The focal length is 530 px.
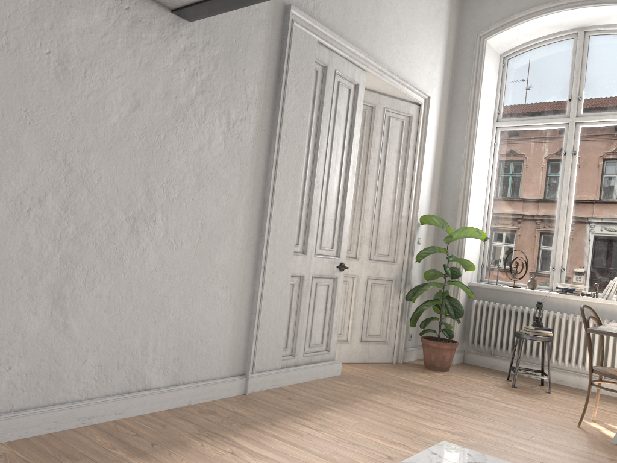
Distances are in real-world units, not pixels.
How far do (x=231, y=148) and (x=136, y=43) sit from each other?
926mm

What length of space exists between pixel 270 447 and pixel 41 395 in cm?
124

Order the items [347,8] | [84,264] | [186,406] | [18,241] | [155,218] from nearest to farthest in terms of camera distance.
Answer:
[18,241], [84,264], [155,218], [186,406], [347,8]

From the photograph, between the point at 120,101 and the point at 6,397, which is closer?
the point at 6,397

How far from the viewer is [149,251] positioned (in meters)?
3.25

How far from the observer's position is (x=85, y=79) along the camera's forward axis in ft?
9.39

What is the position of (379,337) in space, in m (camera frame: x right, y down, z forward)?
(0.75, 1.08, 5.67)

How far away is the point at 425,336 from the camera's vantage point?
584 centimetres

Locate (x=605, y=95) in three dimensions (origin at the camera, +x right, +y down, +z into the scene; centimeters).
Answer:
(323, -153, 581)

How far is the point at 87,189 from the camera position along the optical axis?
2.91 m

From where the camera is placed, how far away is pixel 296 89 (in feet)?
13.8

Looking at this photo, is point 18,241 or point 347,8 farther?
point 347,8

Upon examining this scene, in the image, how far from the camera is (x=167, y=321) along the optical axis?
3.39m

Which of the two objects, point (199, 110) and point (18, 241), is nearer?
point (18, 241)

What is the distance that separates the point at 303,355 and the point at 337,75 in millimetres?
2438

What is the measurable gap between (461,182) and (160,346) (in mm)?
4103

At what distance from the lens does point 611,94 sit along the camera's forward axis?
5.77m

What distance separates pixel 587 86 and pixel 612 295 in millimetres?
2313

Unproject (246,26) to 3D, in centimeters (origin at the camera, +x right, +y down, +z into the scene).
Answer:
(-44, -147, 373)

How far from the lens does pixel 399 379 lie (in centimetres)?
499

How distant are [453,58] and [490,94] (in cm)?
61

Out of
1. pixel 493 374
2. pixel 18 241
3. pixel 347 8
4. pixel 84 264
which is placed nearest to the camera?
pixel 18 241

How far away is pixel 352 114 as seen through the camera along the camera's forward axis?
489cm
